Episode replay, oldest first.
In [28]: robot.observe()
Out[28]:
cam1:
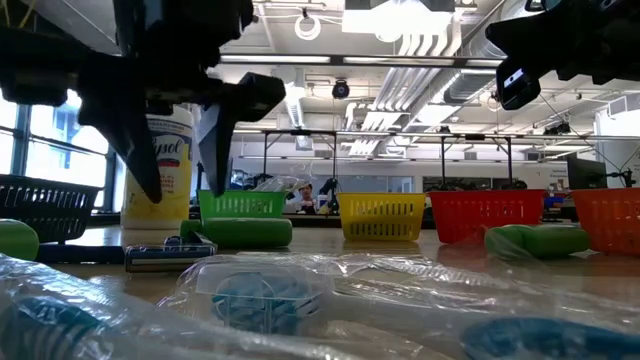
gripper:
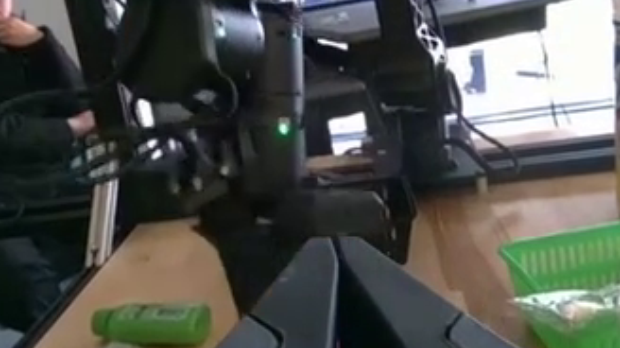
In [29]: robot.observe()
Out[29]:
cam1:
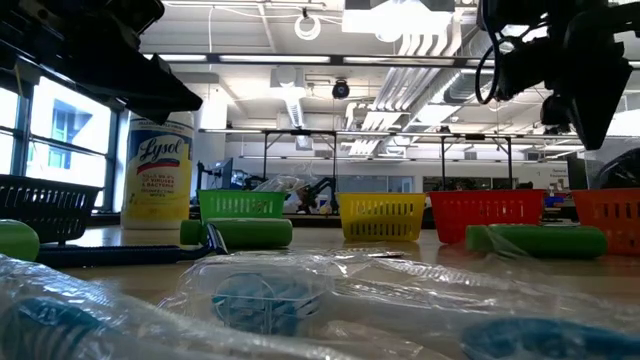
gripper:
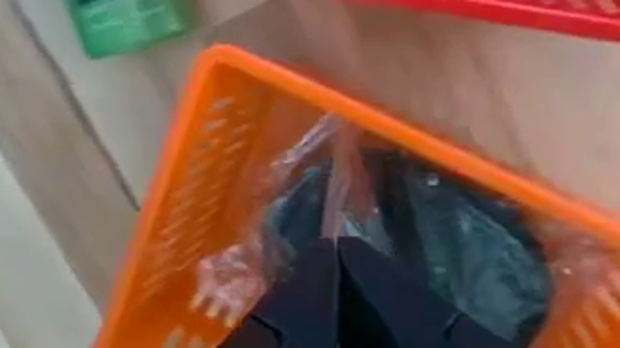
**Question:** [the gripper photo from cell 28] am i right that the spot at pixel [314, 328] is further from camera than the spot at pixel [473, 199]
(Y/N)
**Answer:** N

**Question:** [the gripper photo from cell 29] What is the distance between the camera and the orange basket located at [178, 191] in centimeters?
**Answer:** roughly 16.3cm

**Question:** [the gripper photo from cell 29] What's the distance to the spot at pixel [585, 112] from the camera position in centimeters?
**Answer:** roughly 18.4cm

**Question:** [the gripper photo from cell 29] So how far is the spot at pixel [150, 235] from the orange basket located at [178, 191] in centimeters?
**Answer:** roughly 1.4cm

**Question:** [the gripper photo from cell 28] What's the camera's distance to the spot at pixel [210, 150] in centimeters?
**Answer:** roughly 35.9cm

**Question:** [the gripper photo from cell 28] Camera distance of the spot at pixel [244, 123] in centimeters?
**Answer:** roughly 36.9cm

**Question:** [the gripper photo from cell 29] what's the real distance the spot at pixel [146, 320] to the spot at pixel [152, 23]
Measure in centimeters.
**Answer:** roughly 9.2cm

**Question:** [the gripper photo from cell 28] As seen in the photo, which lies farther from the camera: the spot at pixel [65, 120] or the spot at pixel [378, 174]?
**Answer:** the spot at pixel [65, 120]

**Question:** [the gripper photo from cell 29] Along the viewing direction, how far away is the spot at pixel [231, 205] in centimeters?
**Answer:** roughly 20.9cm

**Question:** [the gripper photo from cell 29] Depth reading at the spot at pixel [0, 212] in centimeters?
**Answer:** roughly 23.4cm

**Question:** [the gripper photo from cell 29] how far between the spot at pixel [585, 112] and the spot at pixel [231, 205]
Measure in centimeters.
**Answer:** roughly 11.5cm

